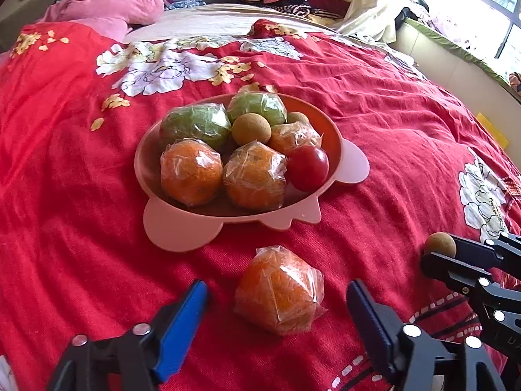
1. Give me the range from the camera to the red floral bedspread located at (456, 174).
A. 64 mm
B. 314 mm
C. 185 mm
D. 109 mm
C.
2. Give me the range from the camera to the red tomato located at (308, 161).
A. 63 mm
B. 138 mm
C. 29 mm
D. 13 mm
B.
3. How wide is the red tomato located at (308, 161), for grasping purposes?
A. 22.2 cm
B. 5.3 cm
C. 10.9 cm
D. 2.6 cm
D.
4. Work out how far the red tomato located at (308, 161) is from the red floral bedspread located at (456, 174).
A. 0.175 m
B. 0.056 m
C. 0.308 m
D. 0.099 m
A.
